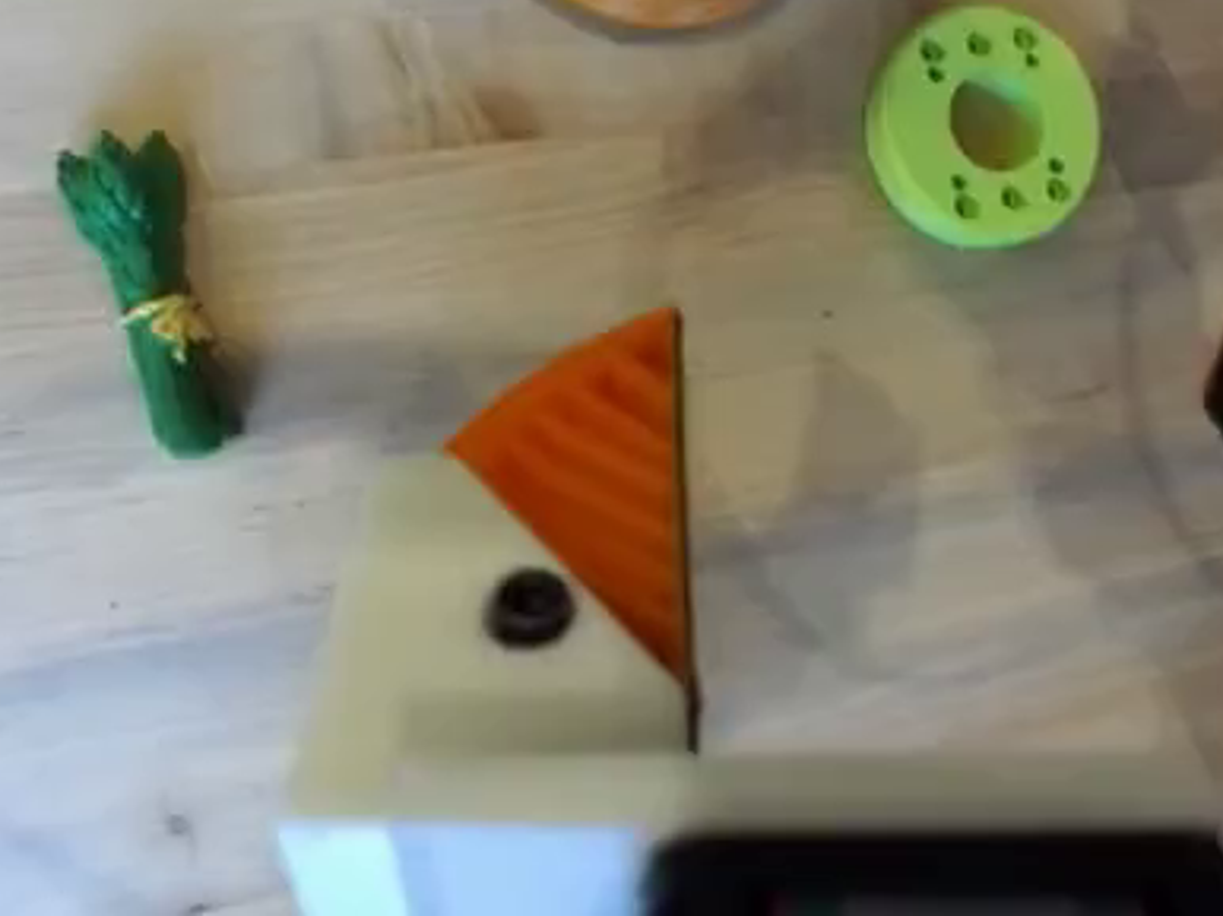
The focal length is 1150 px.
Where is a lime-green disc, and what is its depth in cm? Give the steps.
Location: (983, 125)
Edges: (982, 7), (982, 245)
Size in the image = 245 - 7 = 238 px
Physical size ≈ 9.0 cm
Depth = focal length * physical size / size in the image = 1150 * 9.0 / 238 = 43.5 cm
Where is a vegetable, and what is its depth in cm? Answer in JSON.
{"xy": [147, 331], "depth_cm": 35.1}
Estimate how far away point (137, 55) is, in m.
0.385
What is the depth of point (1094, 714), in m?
0.430
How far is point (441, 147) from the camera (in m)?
0.405
